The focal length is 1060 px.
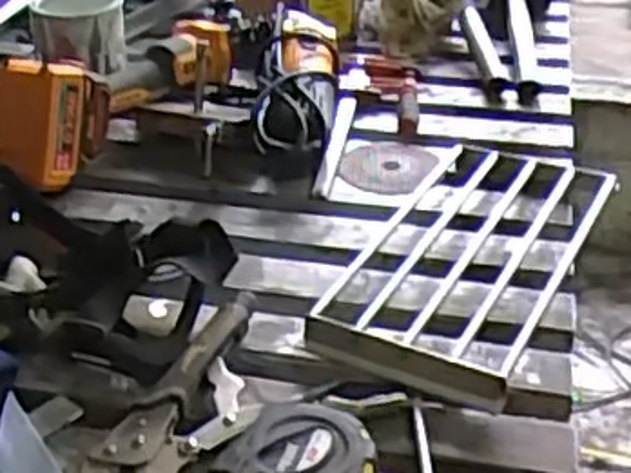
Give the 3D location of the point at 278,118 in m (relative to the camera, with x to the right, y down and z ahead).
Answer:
(-0.034, -0.109, 0.982)

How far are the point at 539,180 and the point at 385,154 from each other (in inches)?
5.82

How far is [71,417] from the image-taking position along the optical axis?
71.1cm

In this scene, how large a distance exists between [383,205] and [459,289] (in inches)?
6.22

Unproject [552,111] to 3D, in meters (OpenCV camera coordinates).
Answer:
(0.249, -0.133, 1.138)

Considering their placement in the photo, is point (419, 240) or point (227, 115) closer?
point (419, 240)

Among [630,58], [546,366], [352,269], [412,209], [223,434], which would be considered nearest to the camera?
[223,434]

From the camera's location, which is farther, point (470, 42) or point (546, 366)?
point (470, 42)

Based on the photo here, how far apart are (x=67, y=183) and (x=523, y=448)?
1.574 feet

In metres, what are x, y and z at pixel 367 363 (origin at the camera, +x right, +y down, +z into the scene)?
(0.035, 0.087, 0.749)

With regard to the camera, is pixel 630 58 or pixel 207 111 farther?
pixel 630 58

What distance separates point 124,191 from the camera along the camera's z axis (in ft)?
3.249

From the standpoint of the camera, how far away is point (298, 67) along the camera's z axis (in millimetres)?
1075

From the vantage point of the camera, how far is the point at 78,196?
963mm

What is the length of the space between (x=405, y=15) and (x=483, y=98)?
15.9 centimetres

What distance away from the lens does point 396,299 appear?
833 millimetres

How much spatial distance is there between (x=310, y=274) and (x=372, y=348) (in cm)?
14.0

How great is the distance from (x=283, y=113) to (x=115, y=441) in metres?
0.407

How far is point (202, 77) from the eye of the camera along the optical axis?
1.068 metres

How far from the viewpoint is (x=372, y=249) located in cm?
90.5

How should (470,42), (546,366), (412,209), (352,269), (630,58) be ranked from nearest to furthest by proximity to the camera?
(546,366), (352,269), (412,209), (470,42), (630,58)

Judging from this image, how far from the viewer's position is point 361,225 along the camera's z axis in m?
0.929

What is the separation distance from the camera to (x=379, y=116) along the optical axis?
111.1 centimetres
